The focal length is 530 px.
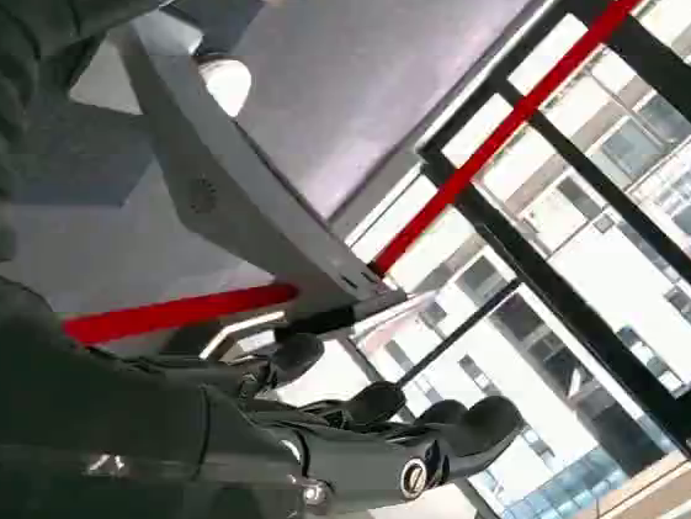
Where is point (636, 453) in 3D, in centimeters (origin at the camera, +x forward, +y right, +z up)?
(326.1, 186.8, -124.5)

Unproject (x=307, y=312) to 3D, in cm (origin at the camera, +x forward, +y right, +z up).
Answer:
(122.6, -8.6, -12.2)

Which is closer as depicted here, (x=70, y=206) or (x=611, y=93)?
(x=70, y=206)

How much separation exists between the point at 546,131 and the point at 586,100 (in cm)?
29.4

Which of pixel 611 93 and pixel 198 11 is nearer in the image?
pixel 198 11

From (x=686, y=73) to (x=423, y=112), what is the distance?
149.0cm

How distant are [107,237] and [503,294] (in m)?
2.449

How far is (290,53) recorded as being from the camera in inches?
77.78

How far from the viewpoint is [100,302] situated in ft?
8.151

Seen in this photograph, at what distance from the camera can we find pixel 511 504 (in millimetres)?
3634

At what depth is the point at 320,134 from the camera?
8.567 feet

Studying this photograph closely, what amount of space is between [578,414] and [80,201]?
10.342 feet

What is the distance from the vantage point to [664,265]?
3.067 meters

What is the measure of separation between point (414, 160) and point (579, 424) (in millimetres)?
2057

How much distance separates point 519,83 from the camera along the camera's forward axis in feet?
11.268

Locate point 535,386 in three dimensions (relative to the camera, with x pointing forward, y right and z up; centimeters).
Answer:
(354.7, 130.0, -87.0)

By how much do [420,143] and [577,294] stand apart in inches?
54.93

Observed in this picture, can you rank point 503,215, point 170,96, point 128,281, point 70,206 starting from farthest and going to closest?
point 503,215 > point 128,281 > point 70,206 > point 170,96

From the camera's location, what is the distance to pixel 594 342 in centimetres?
322.2

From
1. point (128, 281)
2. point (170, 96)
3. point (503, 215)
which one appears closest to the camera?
point (170, 96)

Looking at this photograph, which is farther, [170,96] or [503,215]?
[503,215]

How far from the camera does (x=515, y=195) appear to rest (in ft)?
11.441

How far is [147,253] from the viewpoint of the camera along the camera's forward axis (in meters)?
2.421
